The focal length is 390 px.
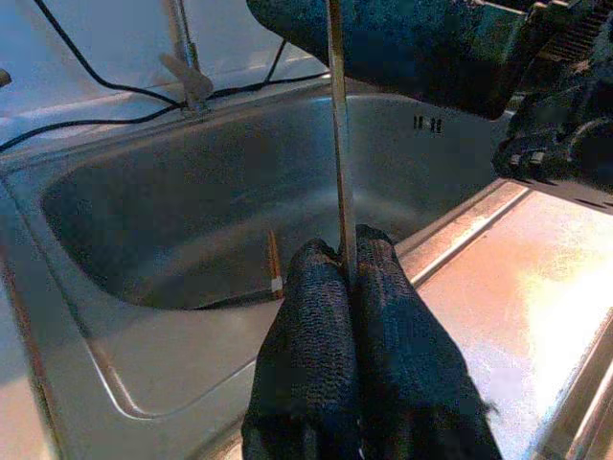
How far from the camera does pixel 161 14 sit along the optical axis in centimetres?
49.8

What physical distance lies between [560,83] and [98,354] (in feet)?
0.67

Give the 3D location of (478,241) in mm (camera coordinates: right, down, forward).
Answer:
(97, 5, 222)

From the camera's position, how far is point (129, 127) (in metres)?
0.51

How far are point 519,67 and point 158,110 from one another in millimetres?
533

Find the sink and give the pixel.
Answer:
(144, 220)

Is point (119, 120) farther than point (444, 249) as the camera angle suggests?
Yes

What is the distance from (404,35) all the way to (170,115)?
1.647 feet

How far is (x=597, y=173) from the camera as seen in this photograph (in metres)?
0.08

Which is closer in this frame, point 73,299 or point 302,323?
point 302,323

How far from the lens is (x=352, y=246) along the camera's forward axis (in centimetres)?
8.4

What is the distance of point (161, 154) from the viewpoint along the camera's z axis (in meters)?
0.48

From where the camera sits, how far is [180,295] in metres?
0.49

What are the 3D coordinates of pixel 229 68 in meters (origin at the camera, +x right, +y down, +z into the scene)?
(-0.126, -0.256, 0.601)

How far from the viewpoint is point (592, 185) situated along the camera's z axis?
87 mm

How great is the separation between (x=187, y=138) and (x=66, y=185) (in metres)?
0.15

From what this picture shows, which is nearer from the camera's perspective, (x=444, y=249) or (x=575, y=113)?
(x=575, y=113)

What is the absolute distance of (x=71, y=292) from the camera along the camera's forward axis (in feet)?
0.74
